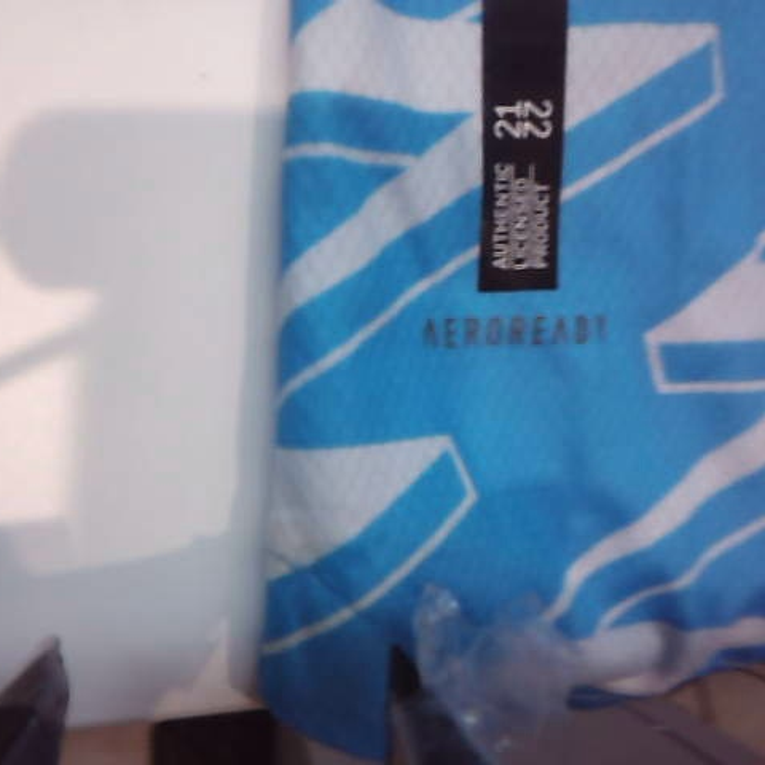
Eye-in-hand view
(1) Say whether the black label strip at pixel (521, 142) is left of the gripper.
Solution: No.
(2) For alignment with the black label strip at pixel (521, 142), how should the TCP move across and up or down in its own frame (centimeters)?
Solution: 4.9 centimeters right, 5.4 centimeters up.
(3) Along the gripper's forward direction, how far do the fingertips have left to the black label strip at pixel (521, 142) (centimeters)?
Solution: ~6.9 centimeters.
